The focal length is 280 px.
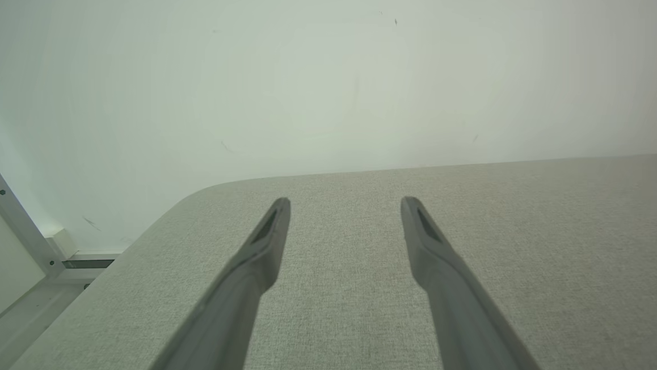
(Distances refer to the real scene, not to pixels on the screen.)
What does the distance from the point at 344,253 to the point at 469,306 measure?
233mm

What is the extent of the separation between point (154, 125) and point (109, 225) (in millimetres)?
354

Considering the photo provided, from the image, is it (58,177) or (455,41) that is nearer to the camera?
(455,41)

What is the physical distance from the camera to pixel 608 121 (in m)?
0.587

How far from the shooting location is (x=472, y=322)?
0.059 meters

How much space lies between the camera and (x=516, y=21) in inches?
20.80

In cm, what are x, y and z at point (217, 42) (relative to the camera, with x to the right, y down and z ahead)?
(-22.8, -29.2, 58.5)

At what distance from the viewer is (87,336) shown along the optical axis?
248 millimetres

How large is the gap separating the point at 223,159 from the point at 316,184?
33.3cm

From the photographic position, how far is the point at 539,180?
385 mm

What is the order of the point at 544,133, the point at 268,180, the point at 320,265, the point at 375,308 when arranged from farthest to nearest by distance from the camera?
1. the point at 544,133
2. the point at 268,180
3. the point at 320,265
4. the point at 375,308

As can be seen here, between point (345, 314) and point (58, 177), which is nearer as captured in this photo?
point (345, 314)

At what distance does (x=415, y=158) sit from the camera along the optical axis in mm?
659

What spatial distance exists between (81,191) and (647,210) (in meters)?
1.133

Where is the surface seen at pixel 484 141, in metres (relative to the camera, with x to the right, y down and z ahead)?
(0.365, -0.104, 0.630)

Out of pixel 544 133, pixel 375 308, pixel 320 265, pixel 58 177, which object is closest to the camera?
pixel 375 308

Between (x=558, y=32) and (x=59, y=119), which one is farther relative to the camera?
(x=59, y=119)

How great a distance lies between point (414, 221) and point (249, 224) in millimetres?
317

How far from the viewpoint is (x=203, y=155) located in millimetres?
689

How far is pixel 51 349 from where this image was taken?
0.240m

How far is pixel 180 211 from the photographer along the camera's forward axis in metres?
0.453

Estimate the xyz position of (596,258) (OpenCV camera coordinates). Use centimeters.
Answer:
(25.7, 7.0, 24.0)

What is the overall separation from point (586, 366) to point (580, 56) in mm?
648
